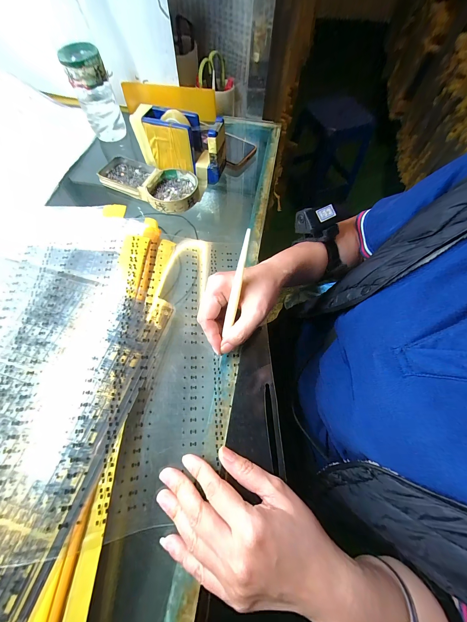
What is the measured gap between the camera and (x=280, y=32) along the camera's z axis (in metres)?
0.424

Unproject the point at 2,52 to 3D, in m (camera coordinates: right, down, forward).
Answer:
(-0.479, -0.537, 0.467)

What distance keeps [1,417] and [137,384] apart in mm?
117

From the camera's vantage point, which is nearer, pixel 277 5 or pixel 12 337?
pixel 12 337

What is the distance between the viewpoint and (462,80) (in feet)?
3.214

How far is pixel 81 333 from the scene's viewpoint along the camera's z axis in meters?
0.239

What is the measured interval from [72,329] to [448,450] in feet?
1.115

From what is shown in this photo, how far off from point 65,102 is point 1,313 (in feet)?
1.836

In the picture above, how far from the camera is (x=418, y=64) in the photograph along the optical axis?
144.3cm

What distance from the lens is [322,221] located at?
0.938 ft

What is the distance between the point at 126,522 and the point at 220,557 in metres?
0.087

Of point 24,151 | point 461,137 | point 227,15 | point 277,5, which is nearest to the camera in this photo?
point 277,5

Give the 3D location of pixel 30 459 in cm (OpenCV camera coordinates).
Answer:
(-17.2, 12.7, 19.1)

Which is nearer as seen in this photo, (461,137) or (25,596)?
(25,596)

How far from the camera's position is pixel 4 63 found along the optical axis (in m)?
0.488

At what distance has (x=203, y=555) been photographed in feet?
0.578

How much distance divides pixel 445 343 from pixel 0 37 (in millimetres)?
874

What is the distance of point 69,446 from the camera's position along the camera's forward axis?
7.79 inches

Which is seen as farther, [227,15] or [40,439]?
[227,15]

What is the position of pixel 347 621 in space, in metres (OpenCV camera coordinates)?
(0.082, 0.225, 0.163)

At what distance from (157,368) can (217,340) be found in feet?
0.235

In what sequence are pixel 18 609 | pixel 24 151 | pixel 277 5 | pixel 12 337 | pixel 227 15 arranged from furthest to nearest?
pixel 24 151 → pixel 227 15 → pixel 277 5 → pixel 12 337 → pixel 18 609

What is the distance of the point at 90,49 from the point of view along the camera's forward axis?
35.7 cm
